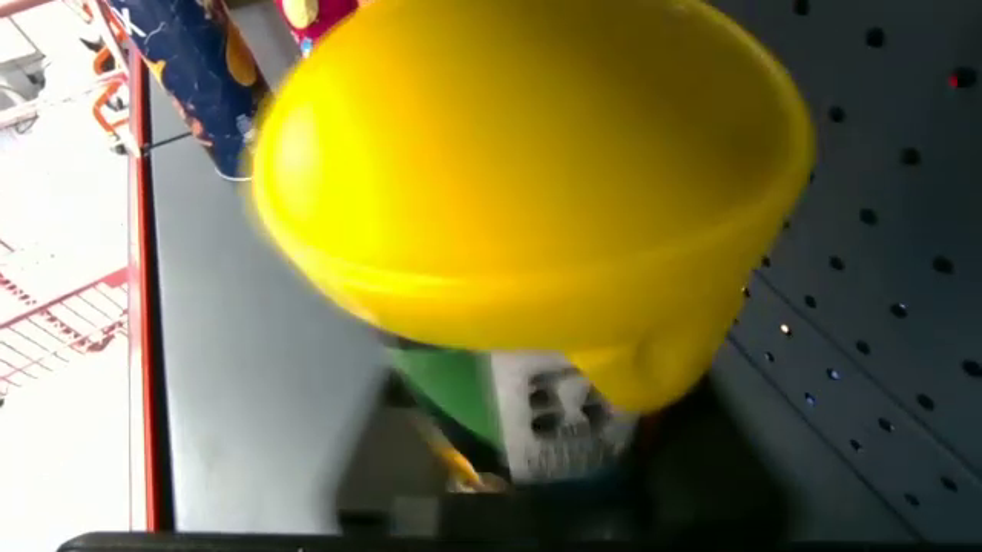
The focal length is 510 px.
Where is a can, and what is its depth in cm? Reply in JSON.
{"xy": [181, 31], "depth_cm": 30.1}
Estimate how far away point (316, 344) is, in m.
0.293
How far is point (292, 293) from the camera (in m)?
0.318
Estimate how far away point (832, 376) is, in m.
0.216
